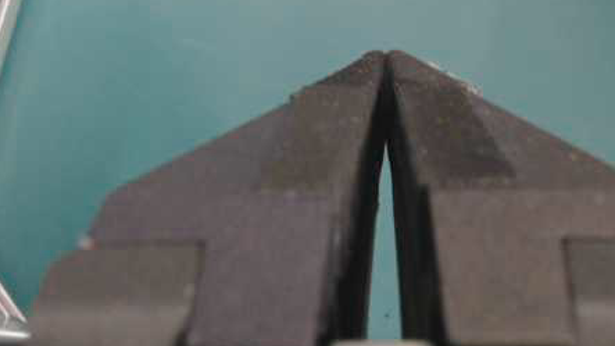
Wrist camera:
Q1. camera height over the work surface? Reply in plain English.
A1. The camera is 25.4 centimeters above the work surface.

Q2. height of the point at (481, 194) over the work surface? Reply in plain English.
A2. The point at (481, 194) is 18.7 centimeters above the work surface.

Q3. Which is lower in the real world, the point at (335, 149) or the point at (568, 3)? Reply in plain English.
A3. The one that's lower is the point at (568, 3).

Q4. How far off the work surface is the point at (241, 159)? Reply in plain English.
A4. Measured up from the work surface, the point at (241, 159) is at 17.9 centimeters.

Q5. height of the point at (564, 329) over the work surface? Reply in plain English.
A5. Measured up from the work surface, the point at (564, 329) is at 19.6 centimeters.

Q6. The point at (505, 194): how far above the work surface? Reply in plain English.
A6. Relative to the work surface, the height of the point at (505, 194) is 18.7 centimeters.

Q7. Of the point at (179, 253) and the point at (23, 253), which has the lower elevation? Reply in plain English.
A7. Of the point at (179, 253) and the point at (23, 253), the point at (23, 253) is lower.

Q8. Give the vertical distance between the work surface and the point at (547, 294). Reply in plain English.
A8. The point at (547, 294) is 19.4 centimeters above the work surface.

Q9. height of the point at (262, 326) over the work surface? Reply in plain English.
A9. Measured up from the work surface, the point at (262, 326) is at 19.6 centimeters.

